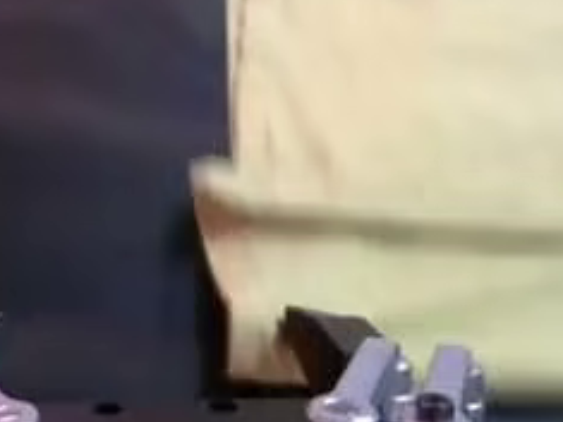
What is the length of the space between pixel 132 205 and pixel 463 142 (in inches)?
5.72

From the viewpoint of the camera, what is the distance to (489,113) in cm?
37.5

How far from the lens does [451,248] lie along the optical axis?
31.2 cm

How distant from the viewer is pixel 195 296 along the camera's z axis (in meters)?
0.278

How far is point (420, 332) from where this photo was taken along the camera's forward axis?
290 mm

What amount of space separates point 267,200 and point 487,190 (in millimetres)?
89

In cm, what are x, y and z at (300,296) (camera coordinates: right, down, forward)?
(0.5, 3.0, 29.0)

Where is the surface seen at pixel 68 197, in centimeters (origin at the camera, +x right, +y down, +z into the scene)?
(-8.5, -0.5, 30.5)

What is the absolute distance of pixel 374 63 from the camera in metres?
0.397

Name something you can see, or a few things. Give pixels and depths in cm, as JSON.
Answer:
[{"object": "shirt", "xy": [547, 106], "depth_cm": 38.2}]

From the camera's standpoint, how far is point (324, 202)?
31.6 centimetres

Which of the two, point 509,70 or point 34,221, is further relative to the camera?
point 509,70

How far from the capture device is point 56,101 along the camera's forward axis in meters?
0.351

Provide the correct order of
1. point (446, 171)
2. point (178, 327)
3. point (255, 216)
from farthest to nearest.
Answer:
point (446, 171) → point (255, 216) → point (178, 327)

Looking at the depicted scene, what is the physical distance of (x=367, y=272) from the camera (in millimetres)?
301

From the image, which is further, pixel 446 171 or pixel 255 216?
pixel 446 171

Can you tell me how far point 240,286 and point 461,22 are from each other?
0.740ft

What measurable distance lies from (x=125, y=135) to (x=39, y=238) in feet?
0.234
